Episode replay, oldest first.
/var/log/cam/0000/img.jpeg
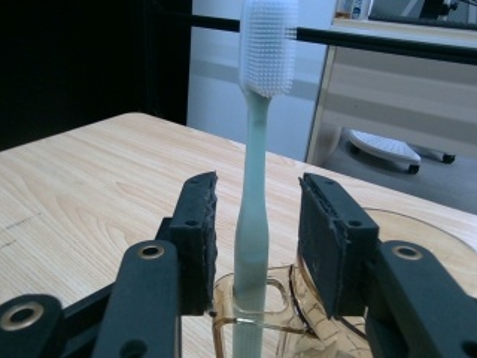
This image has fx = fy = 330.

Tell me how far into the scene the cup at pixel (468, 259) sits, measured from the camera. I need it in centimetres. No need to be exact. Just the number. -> 13
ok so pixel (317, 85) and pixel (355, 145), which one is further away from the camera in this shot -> pixel (355, 145)
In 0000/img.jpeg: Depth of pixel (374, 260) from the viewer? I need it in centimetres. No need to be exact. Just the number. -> 7
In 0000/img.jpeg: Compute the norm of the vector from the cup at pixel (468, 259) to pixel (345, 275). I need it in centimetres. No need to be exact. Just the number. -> 9
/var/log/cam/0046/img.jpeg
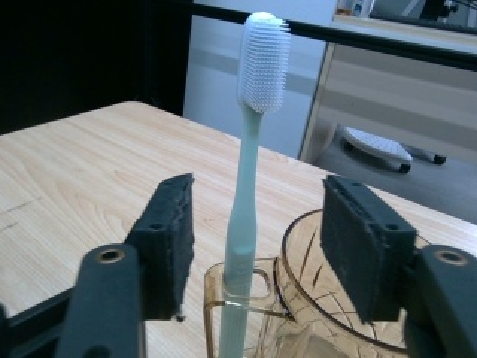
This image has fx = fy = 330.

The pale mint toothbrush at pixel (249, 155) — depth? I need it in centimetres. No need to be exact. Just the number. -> 12
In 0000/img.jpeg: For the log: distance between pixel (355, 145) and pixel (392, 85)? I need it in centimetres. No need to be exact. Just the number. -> 74
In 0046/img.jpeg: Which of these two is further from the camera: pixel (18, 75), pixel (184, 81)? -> pixel (184, 81)
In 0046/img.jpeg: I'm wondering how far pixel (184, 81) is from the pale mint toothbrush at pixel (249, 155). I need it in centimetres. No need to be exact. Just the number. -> 154
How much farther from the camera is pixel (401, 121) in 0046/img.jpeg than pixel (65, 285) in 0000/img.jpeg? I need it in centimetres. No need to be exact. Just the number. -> 113
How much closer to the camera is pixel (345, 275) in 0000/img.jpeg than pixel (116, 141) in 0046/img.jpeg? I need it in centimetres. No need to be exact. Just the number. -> 35
